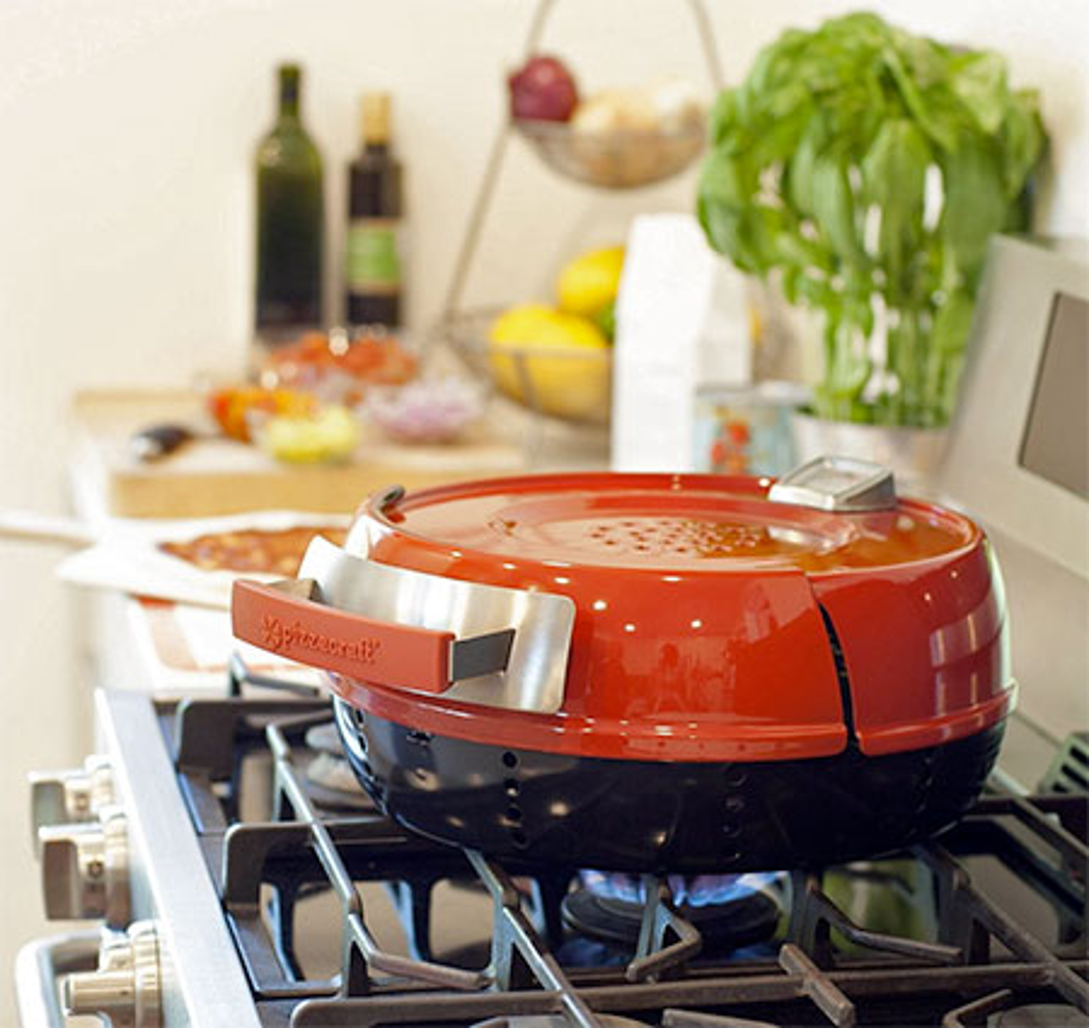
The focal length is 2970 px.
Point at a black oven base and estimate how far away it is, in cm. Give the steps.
Position in the image: (661, 801)
Opposite edges: (361, 782), (966, 806)
Span in the image = sqrt((966 - 361)**2 + (806 - 782)**2) = 605 px
Actual span ~ 35.3 cm
Distance from the camera = focal length * actual span / span in the image = 2970 * 35.3 / 605 = 173.3 cm
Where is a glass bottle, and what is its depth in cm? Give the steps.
Position in the image: (289, 221)
Opposite edges: (286, 339), (291, 66)
Span in the image = sqrt((291 - 286)**2 + (339 - 66)**2) = 273 px
Actual span ~ 30.2 cm
Distance from the camera = focal length * actual span / span in the image = 2970 * 30.2 / 273 = 328.5 cm
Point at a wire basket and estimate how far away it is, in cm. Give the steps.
Position in the image: (615, 151)
Opposite edges: (533, 148), (698, 153)
Span in the image = sqrt((698 - 533)**2 + (153 - 148)**2) = 165 px
Actual span ~ 17.1 cm
Distance from the camera = focal length * actual span / span in the image = 2970 * 17.1 / 165 = 307.8 cm
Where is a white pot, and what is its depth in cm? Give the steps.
Position in the image: (872, 446)
Opposite edges: (794, 431), (942, 455)
Span in the image = sqrt((942 - 794)**2 + (455 - 431)**2) = 150 px
Actual span ~ 11.8 cm
Distance from the camera = focal length * actual span / span in the image = 2970 * 11.8 / 150 = 233.6 cm
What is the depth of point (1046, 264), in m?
2.131
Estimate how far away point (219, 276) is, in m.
3.339
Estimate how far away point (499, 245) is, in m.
3.402
